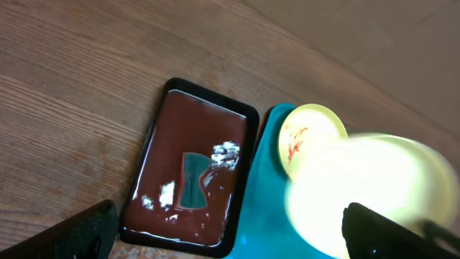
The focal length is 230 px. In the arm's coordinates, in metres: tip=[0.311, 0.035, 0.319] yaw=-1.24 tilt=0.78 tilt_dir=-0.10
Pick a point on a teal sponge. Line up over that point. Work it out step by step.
Teal sponge: pixel (192, 188)
Going straight down, the gripper lands at: (154, 192)
Offset right in the picture ≈ 0.065 m
Offset up in the picture ≈ 0.006 m
Picture right, in the arm's axes = (cos(yaw), sin(yaw)) = (cos(-1.24), sin(-1.24)) = (0.325, -0.946)
Picture up, in the arm's axes = (-sin(yaw), cos(yaw)) = (0.946, 0.325)
Move = offset right × picture right + offset up × picture up = 0.065 × (0.325, -0.946) + 0.006 × (0.946, 0.325) = (0.027, -0.060) m
New position = tip + move = (0.311, 0.035) + (0.027, -0.060) = (0.338, -0.025) m
Length of the move = √(0.027² + (-0.060)²) = 0.066 m
Already lined up (within 0.02 m)? 0.066 ≥ 0.02, so no
